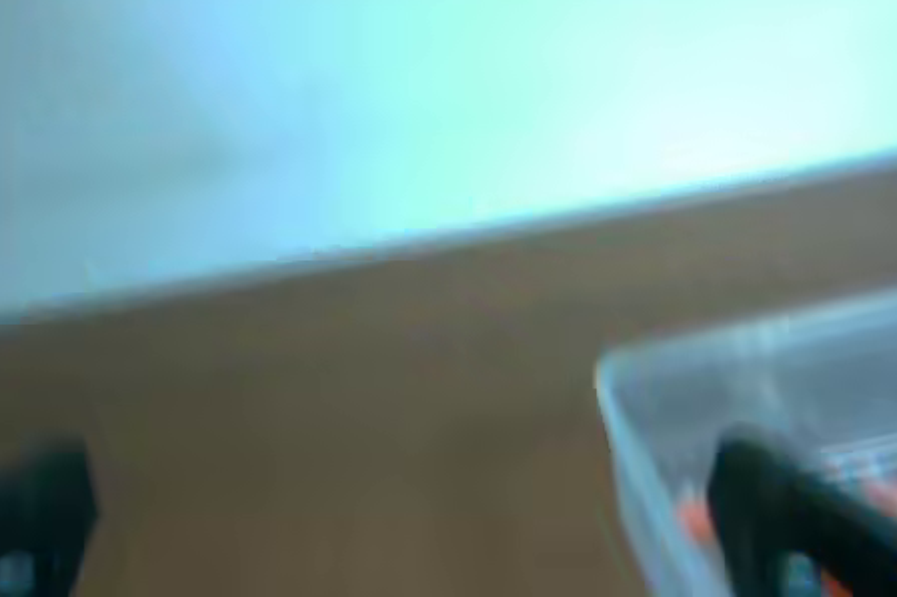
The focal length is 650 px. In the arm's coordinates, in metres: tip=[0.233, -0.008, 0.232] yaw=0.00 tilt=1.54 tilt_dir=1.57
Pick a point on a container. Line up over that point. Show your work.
Container: at (805, 375)
Where the gripper would land: below the image
Gap right in the image ≈ 0.186 m
Gap up in the image ≈ 0.199 m
Image right, in the arm's axes = (cos(yaw), sin(yaw)) = (cos(0.00), sin(0.00)) = (1.000, 0.000)
Image up, in the arm's axes = (-sin(yaw), cos(yaw)) = (0.000, 1.000)
Move = gap right × image right + gap up × image up = 0.186 × (1.000, 0.000) + 0.199 × (0.000, 1.000) = (0.186, 0.199) m
Goal = tip + move = (0.233, -0.008) + (0.186, 0.199) = (0.419, 0.191) m
Distance to move = √(0.186² + 0.199²) = 0.272 m
Already lined up (within 0.02 m)? 0.272 ≥ 0.02, so no
